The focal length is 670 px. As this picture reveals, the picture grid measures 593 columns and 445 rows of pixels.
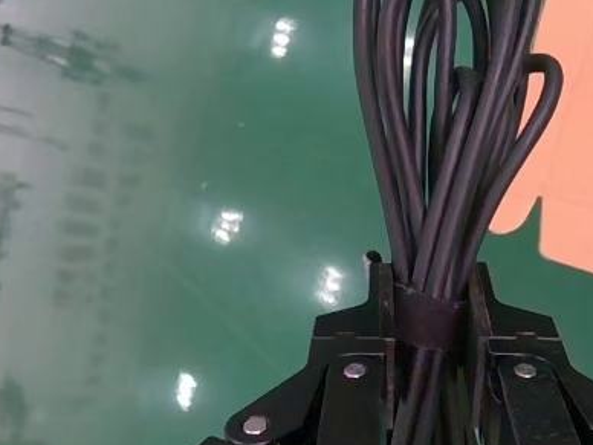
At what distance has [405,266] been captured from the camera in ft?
0.502

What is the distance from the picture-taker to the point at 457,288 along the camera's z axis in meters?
0.149

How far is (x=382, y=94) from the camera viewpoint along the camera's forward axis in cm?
14.9

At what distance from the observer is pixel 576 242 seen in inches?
19.58

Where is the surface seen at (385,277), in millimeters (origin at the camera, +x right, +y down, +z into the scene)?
(21, 13, 156)

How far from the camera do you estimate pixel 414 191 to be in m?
0.149

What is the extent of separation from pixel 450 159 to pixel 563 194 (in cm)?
41.0

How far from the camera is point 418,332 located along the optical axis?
148 mm

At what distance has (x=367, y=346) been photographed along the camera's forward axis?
0.429 feet

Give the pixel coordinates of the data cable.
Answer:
[445,129]

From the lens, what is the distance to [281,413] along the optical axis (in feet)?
0.366

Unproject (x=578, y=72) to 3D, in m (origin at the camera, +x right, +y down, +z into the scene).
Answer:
(0.223, -0.119, 0.510)
